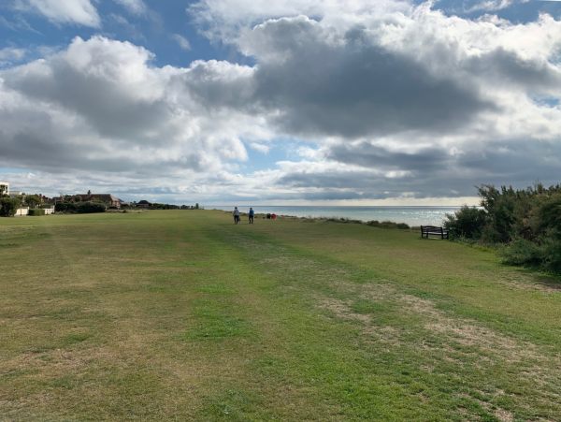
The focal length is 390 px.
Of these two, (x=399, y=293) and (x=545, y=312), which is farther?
(x=399, y=293)

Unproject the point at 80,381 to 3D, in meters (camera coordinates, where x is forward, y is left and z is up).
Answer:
(5.05, 2.57, -2.19)

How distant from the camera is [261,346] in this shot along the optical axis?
20.6 ft

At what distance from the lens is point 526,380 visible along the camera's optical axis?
509cm

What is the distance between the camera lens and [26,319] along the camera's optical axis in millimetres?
7695

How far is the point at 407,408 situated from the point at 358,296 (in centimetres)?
556

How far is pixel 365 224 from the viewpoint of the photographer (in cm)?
5531

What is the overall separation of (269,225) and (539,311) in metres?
36.6

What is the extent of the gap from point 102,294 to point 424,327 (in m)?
7.65

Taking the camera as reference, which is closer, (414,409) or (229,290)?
(414,409)

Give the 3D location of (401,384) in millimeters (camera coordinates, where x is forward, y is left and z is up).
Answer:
(4961, -1534, -2191)

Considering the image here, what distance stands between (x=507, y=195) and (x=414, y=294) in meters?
23.8

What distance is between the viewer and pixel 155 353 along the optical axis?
6.00 m

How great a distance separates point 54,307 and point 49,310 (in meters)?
0.23

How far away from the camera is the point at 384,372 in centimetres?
529

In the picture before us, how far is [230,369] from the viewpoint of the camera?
5426 millimetres

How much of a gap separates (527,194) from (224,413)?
29389 millimetres

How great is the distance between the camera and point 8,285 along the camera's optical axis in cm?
1091

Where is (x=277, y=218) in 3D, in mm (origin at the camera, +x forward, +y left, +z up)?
(65938, 551, -1259)

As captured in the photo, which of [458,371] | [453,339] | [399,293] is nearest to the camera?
[458,371]

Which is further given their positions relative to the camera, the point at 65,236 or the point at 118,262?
the point at 65,236

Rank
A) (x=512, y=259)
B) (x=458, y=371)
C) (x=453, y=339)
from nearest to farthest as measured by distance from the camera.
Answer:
(x=458, y=371) < (x=453, y=339) < (x=512, y=259)

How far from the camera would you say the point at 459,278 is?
41.6 ft
